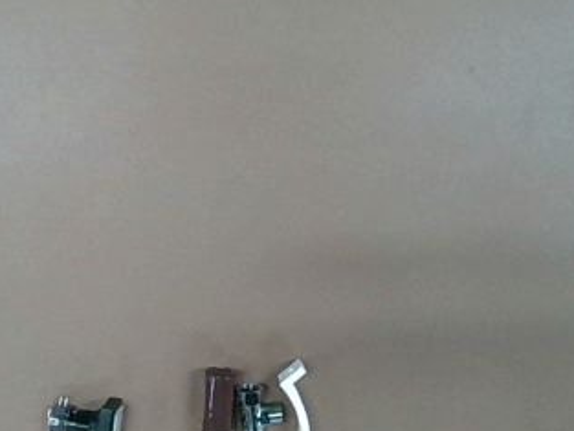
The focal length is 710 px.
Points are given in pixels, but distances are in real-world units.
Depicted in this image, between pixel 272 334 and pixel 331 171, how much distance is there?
0.157 metres

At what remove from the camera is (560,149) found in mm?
685

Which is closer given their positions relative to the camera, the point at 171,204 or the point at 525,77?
the point at 171,204

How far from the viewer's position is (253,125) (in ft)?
2.085

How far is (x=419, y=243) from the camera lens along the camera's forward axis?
669mm

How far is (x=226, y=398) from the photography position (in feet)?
2.047

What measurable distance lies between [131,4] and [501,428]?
51.8 cm

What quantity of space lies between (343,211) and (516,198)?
160 millimetres

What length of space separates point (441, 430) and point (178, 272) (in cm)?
28.8

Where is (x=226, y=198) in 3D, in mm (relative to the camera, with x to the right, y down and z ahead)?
(-56, -15, 636)

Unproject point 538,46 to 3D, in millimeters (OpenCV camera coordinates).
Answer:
(223, -151, 674)

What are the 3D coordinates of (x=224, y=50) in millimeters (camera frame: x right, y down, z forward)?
(-56, -145, 626)

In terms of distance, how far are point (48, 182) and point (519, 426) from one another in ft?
1.620

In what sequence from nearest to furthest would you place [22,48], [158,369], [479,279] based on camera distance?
[22,48] → [158,369] → [479,279]

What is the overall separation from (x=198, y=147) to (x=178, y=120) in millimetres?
30

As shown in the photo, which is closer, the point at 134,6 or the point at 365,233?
the point at 134,6

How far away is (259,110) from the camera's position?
0.635 meters

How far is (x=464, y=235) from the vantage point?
0.676 m

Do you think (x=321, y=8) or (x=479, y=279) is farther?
(x=479, y=279)

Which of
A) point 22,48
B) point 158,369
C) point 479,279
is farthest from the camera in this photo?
point 479,279

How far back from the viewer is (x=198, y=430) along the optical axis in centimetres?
64.6

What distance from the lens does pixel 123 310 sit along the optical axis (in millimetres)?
627

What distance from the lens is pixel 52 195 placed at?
0.609m
